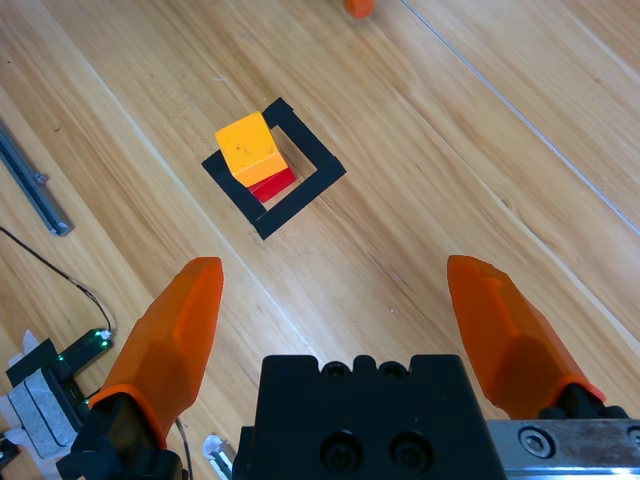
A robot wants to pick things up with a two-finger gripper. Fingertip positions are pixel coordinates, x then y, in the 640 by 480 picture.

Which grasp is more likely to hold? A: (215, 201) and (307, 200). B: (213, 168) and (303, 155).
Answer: B

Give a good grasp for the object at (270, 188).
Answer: [[224, 174], [290, 141]]

